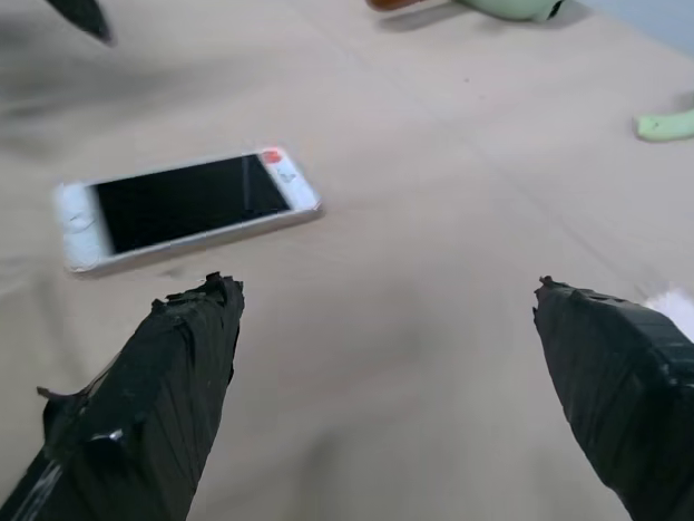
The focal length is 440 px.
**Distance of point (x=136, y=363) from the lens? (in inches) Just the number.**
2.5

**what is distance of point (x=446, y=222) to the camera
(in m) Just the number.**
0.234

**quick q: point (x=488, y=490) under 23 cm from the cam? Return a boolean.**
True

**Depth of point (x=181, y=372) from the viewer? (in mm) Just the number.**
66

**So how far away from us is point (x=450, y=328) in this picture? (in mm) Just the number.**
186

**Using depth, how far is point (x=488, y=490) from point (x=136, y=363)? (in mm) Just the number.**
122

